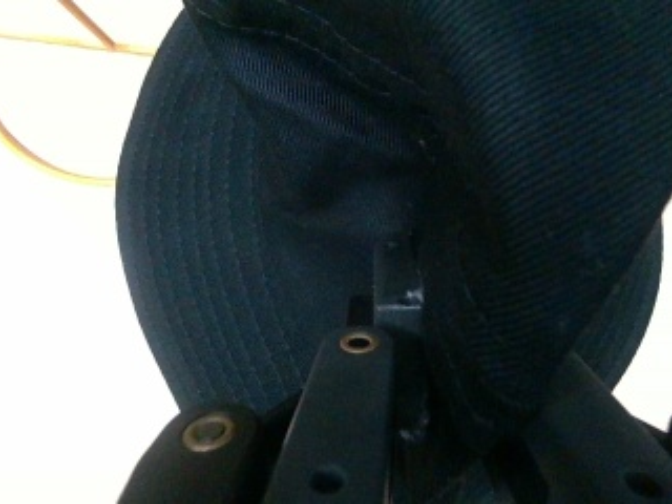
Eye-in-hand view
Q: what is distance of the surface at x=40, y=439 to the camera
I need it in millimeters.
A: That's 265 mm.
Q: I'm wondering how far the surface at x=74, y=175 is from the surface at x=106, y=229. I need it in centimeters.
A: Best guess: 3.6 cm.
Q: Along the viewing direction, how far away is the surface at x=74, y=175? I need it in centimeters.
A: It's 27.1 cm away.
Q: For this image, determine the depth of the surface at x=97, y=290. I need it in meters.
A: Looks like 0.269 m.
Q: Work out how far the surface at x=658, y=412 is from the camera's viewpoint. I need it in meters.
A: About 0.251 m.
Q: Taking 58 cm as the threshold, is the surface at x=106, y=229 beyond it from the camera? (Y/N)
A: N.
